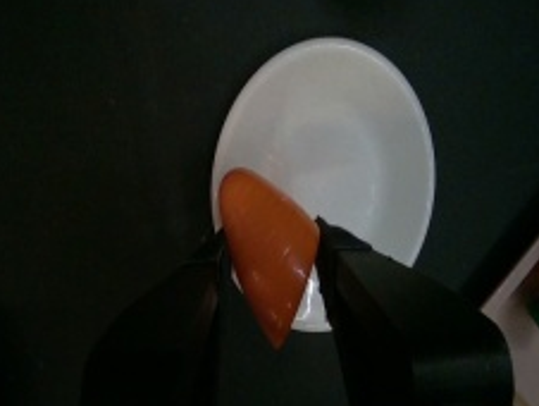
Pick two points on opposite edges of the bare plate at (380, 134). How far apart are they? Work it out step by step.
True span ≈ 9.6 cm
Opposite edges: (228, 124), (432, 162)
Span in the image = √((432 − 228)² + (162 − 124)²) = 208 px
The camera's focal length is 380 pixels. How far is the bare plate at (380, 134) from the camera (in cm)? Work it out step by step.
Depth = focal length × true span / span in the image = 380 × 9.6 / 208 = 17.5 cm
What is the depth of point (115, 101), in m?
0.17
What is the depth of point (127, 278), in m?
0.18
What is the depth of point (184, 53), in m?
0.17
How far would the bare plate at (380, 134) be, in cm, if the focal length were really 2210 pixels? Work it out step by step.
Depth = focal length × true span / span in the image = 2210 × 9.6 / 208 = 102.0 cm
